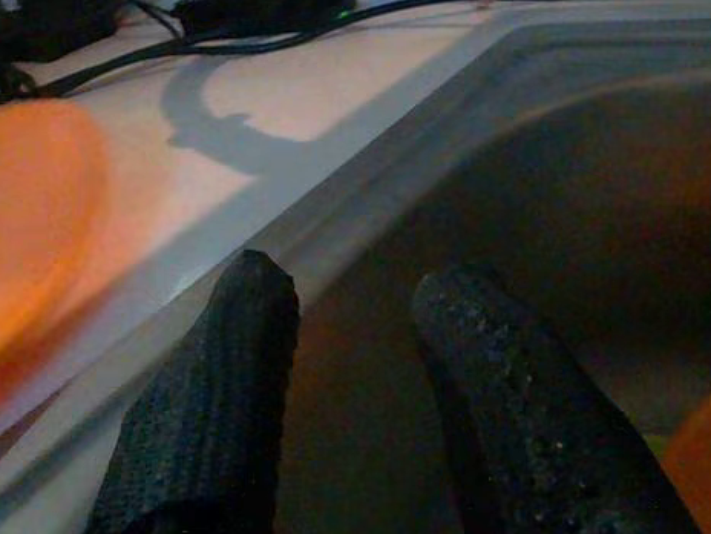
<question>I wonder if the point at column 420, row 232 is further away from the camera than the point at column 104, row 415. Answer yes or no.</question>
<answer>Yes</answer>
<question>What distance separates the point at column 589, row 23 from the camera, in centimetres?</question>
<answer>30.1</answer>
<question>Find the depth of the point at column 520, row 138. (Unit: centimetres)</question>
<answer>24.8</answer>
